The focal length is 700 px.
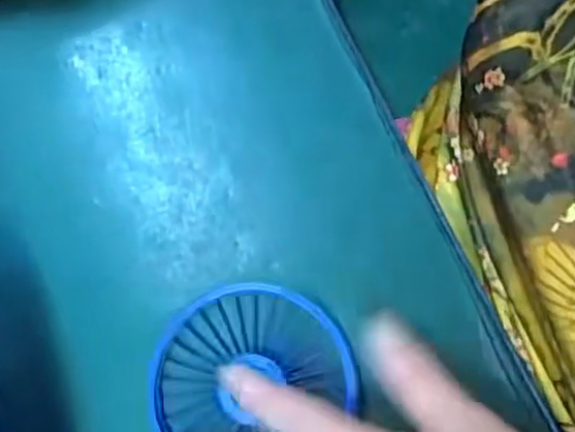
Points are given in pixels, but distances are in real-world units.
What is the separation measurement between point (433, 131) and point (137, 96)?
158 millimetres

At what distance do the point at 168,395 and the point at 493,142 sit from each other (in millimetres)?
177

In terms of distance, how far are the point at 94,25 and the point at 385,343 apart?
20.4 cm

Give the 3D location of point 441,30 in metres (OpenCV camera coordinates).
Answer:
(0.251, -0.307, 1.136)

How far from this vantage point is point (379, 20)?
3.672 feet

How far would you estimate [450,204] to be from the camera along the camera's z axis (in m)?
0.346

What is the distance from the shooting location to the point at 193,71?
1.097ft

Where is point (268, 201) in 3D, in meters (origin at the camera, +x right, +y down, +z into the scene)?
(-0.009, -0.008, 0.331)

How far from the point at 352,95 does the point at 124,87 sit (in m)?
0.111

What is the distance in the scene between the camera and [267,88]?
336mm

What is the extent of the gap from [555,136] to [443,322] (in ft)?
0.349

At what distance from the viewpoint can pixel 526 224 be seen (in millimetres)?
269

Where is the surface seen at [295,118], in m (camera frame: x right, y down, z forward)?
(0.004, -0.048, 0.335)

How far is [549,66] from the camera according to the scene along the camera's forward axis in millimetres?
243

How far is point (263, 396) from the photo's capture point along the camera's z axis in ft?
0.957

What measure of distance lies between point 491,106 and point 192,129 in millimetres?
139

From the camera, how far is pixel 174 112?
333 millimetres

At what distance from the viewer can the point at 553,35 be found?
24.1 centimetres
